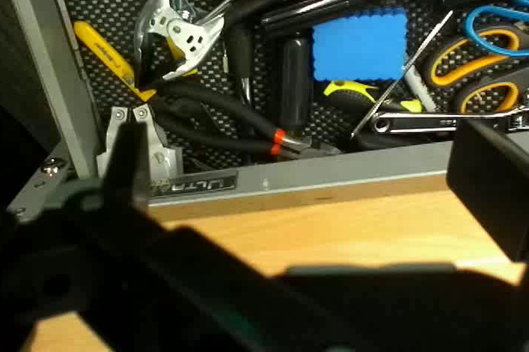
The blue block at (361, 43) measures 6cm across.
